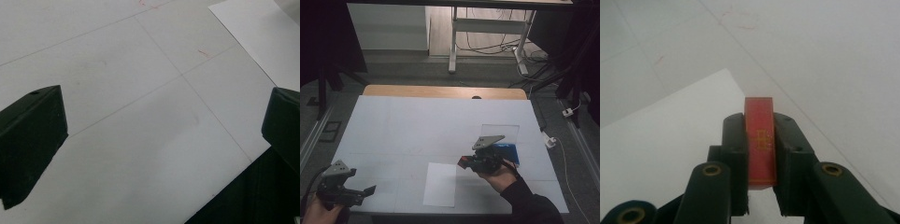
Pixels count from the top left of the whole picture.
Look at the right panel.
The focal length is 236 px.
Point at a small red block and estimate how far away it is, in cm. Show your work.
Pixel: (761, 144)
Edges: (758, 98), (763, 188)
Apparent span = sqrt((763 - 758)^2 + (188 - 98)^2) = 90 px
Physical span ≈ 3.6 cm
Distance from the camera = focal length * physical span / apparent span = 236 * 3.6 / 90 = 9.4 cm
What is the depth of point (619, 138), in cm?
21.2
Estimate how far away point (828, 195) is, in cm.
6.0
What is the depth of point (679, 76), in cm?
23.9
